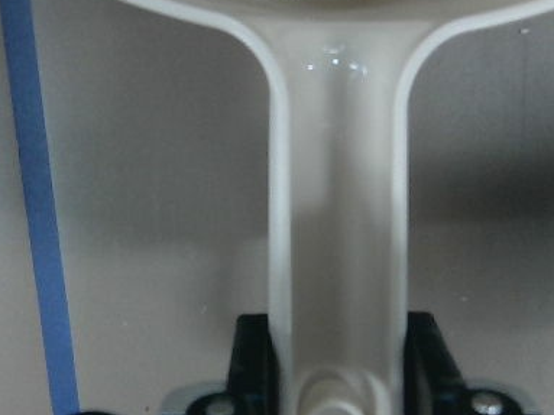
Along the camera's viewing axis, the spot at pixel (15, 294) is 0.234 meters out.
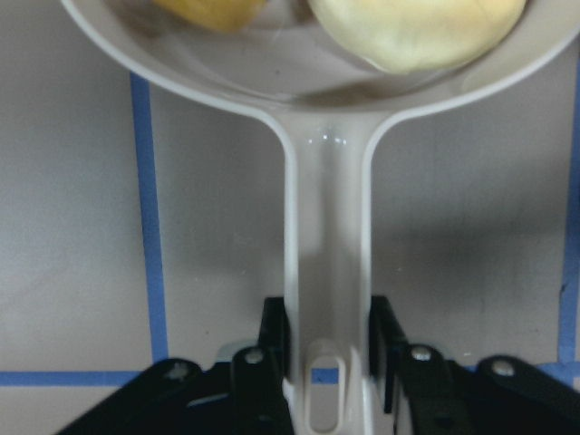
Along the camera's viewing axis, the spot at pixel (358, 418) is 0.145 meters out.
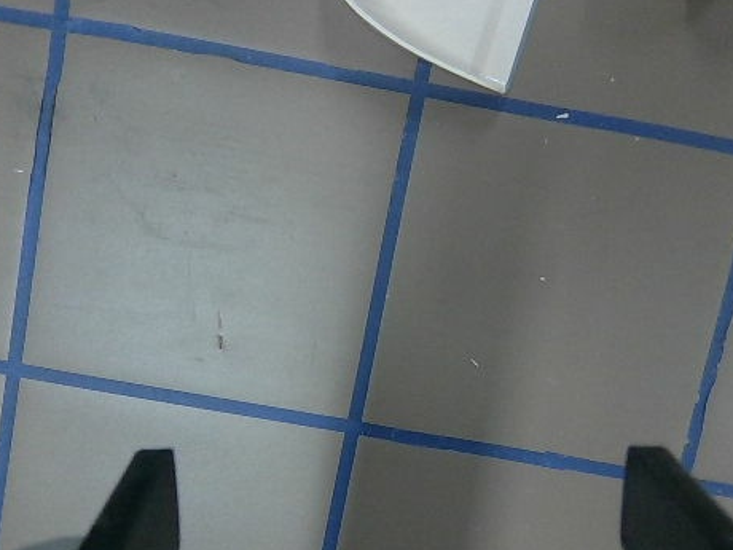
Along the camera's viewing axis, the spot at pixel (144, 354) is 0.512 meters out.
